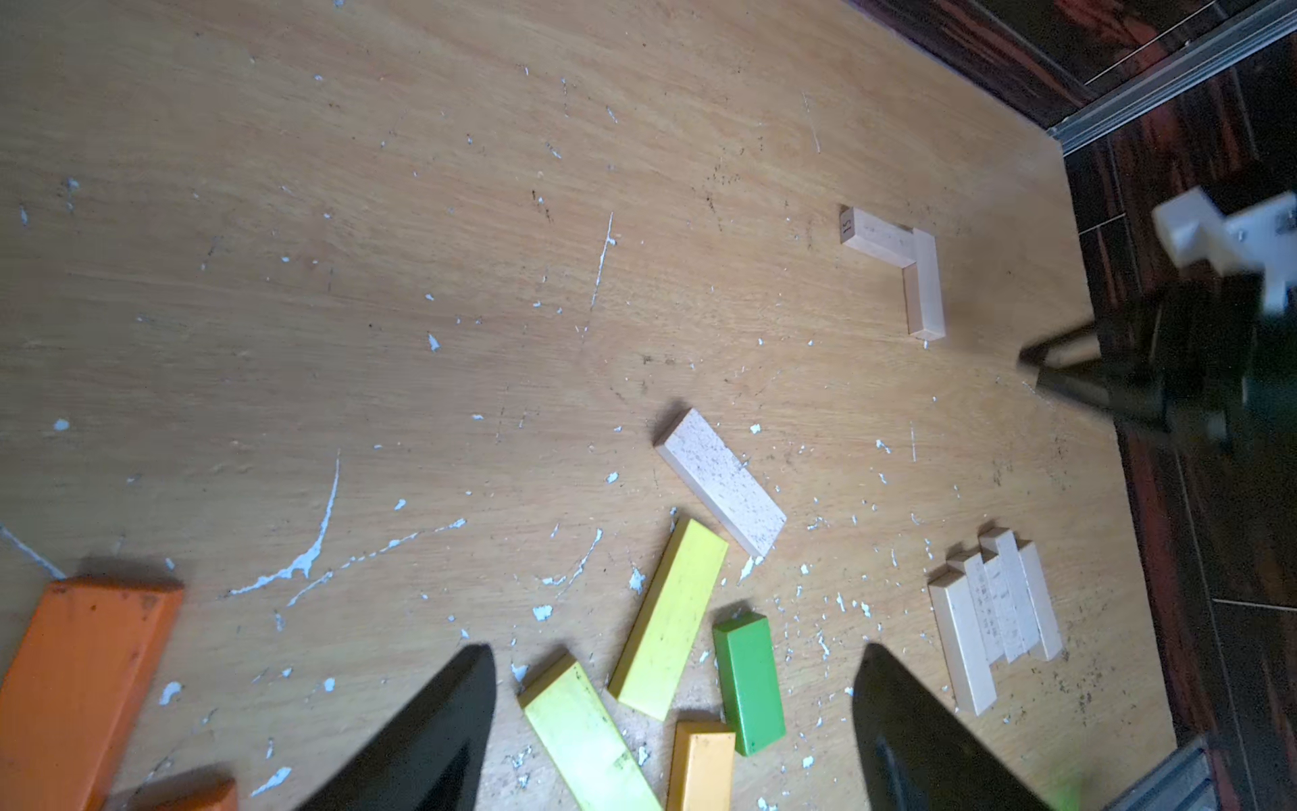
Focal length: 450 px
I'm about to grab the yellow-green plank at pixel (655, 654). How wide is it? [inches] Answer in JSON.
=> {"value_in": 1.3}
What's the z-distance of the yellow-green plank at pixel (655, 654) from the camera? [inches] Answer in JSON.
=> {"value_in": 9.0}
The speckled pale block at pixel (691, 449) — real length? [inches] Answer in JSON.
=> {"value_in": 3.6}
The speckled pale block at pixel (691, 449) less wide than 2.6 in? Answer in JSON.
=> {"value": true}
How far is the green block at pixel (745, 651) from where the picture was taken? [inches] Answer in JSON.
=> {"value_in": 9.9}
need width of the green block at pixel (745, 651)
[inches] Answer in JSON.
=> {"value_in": 1.3}
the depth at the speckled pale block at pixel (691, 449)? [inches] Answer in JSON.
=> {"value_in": 10.1}
